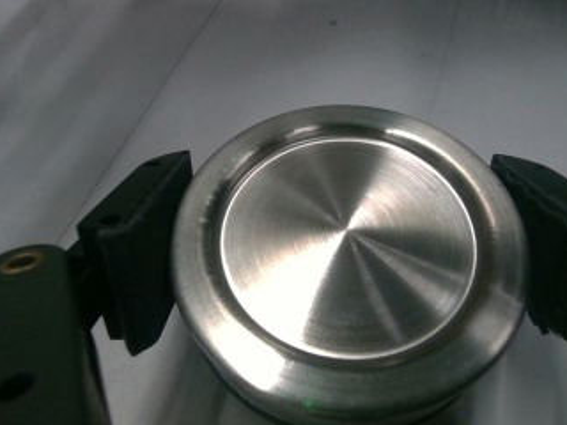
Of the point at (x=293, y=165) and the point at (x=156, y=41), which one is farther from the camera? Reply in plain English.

As for the point at (x=156, y=41) and the point at (x=293, y=165), the farther away is the point at (x=156, y=41).

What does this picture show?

A round, shiny brushed-metal object sits between the dark jaws of a gripper, above a pale grey surface.

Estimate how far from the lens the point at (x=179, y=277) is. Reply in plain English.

From the lens, the point at (x=179, y=277) is about 7.5 centimetres away.

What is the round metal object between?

It is between the two dark gripper jaws.

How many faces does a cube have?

Six faces

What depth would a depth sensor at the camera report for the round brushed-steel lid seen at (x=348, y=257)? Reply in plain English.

The depth at the round brushed-steel lid seen at (x=348, y=257) is 7.5 centimetres.

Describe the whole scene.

A round brushed-metal object with a raised rim fills the middle of the view, with light streaks fanning out from its center. Dark gripper jaws are on its left and right sides. Behind it is a plain greyish surface with a few thin lines.

